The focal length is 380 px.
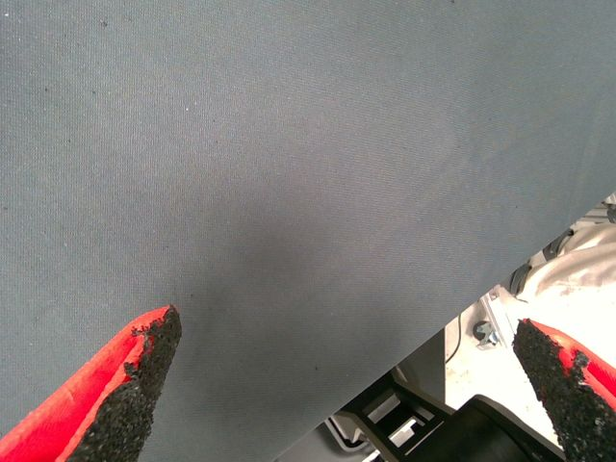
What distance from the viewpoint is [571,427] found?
7.6 centimetres

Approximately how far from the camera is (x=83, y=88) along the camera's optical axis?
0.465 feet

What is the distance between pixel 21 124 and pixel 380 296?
17.0cm

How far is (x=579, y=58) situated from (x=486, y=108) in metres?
0.079

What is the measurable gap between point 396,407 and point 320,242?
2.127ft

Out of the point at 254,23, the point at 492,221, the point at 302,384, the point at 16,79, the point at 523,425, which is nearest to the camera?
the point at 16,79

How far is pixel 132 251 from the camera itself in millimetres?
153

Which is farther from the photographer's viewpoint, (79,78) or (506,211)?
(506,211)

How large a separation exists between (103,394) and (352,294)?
135mm

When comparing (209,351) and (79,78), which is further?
(209,351)

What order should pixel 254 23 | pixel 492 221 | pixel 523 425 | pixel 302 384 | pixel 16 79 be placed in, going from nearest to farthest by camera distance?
1. pixel 16 79
2. pixel 254 23
3. pixel 302 384
4. pixel 492 221
5. pixel 523 425

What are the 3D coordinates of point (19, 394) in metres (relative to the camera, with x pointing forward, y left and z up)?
(0.145, 0.115, -0.062)

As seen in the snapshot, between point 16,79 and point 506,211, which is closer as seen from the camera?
point 16,79

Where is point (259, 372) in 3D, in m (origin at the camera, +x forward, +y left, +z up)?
(0.176, 0.026, -0.065)

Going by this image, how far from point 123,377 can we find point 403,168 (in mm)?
158

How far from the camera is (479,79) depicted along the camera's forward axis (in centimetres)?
20.2

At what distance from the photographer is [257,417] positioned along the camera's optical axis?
0.584 feet

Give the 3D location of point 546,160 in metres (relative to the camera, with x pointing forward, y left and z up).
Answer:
(0.223, -0.140, 0.045)

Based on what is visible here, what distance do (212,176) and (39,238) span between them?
6.9 centimetres

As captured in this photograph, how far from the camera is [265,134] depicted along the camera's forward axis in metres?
0.167

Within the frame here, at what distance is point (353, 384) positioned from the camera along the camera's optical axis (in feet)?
0.638

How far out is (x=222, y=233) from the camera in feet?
0.539

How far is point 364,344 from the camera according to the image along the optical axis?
0.194 m
